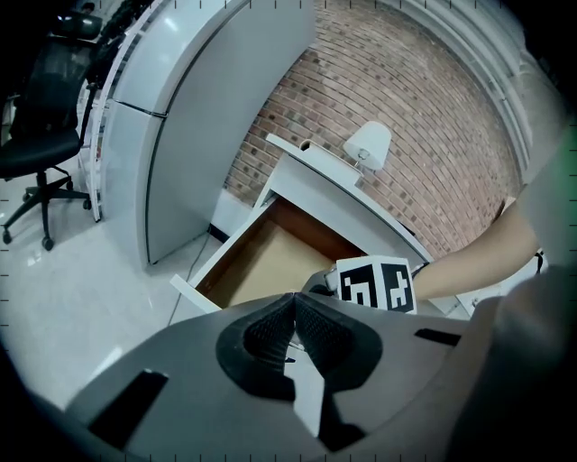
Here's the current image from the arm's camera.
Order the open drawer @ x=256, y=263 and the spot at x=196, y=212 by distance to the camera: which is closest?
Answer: open drawer @ x=256, y=263
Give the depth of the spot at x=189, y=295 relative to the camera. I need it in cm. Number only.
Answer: 11
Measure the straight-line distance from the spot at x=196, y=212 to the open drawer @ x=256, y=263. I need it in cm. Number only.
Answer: 62
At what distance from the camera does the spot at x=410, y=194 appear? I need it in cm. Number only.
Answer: 68
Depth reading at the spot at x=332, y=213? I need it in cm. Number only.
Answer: 27
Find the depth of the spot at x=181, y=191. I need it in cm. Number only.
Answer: 50
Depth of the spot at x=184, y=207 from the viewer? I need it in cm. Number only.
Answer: 57
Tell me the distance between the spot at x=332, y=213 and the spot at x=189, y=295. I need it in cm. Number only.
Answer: 27
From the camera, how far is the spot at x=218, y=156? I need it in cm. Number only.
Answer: 59
